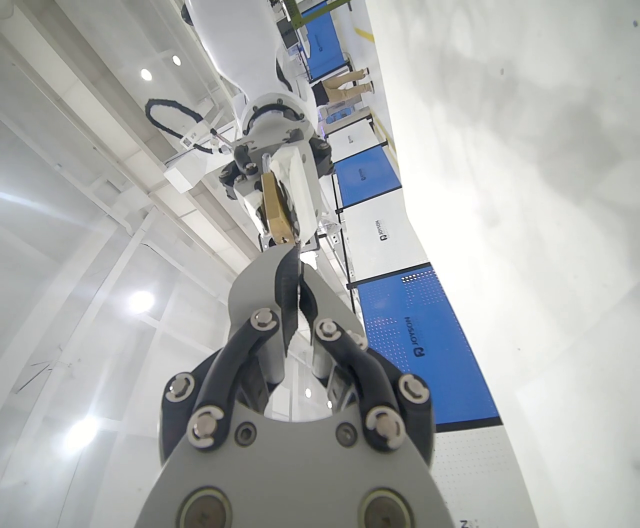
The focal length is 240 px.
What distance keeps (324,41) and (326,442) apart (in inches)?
241.40

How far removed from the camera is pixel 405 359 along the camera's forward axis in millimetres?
2030

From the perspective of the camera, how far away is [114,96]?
3.232 metres

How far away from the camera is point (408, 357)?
2028 mm

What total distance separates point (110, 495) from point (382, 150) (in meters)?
5.968

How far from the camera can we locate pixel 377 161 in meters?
3.899

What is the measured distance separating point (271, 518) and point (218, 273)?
4.986 meters

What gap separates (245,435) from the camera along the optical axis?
0.198 ft

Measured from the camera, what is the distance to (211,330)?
4296mm

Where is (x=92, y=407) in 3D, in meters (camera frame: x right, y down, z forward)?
(-2.381, 1.594, 2.517)

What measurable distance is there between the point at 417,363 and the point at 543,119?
2199 mm

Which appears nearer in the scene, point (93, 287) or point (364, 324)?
point (364, 324)

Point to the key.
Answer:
(298, 263)

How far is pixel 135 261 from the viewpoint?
330.5 centimetres

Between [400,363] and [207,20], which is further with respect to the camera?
[400,363]

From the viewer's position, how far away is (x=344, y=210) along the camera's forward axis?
138.64 inches

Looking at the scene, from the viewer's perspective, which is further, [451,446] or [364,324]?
[364,324]

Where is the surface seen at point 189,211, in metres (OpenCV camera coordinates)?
(-1.937, -0.939, 4.042)
